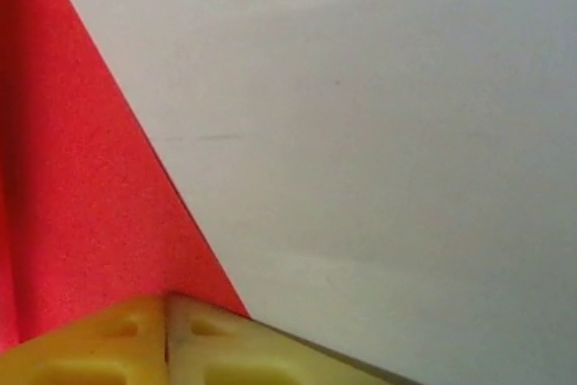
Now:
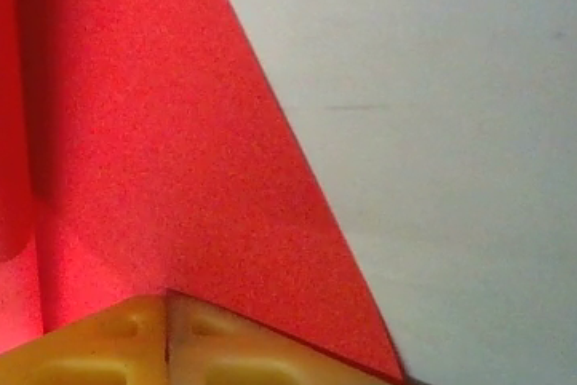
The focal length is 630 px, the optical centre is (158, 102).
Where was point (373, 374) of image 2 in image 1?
on the gripper
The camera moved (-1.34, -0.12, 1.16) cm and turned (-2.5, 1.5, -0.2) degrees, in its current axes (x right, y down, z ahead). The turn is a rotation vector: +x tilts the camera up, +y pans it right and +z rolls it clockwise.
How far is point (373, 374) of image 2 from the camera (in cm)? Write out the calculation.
Match in image 1: it moves with the camera, so can't triangulate
Estimated depth ≈ 7.0 cm
